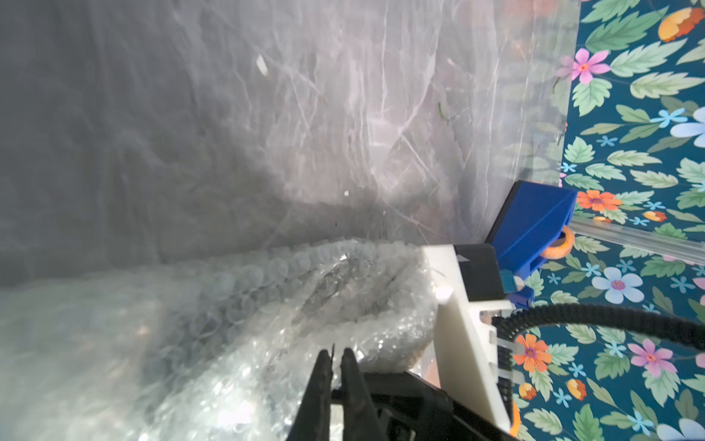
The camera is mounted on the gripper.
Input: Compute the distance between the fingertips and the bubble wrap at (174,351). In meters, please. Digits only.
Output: 0.064
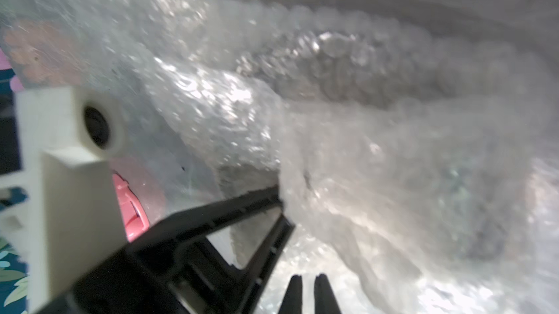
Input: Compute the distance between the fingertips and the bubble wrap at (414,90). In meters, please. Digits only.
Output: 0.092
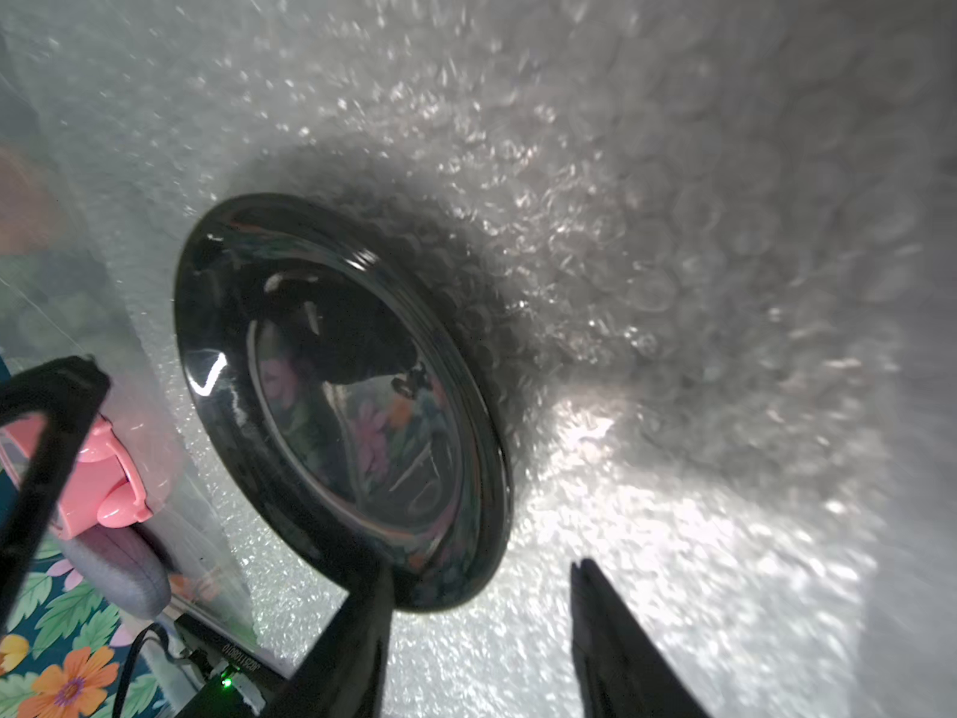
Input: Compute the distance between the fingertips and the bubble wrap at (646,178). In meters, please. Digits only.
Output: 0.096
